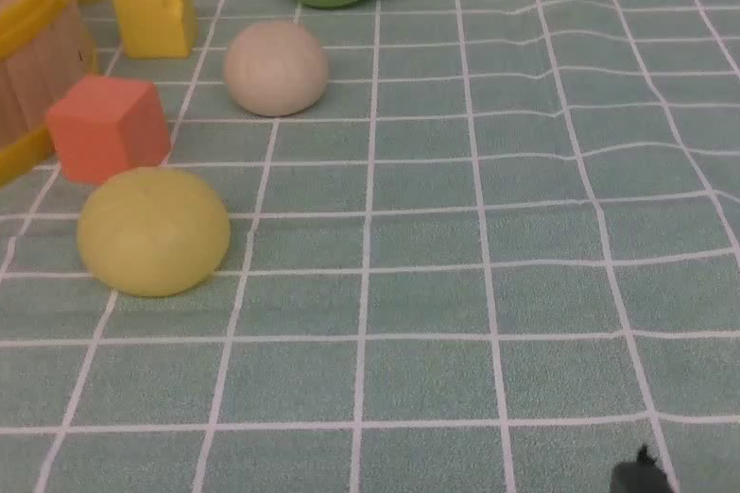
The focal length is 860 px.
To bring the yellow bun @ (154,231) to the off-white bun @ (276,66), is the motion to the right or to the left in the image?
=> right
Which direction in the image, down or up, should the off-white bun @ (276,66) be moved toward the yellow bun @ (154,231)?
=> down
Is the off-white bun @ (276,66) wider than 7cm in width?
=> no
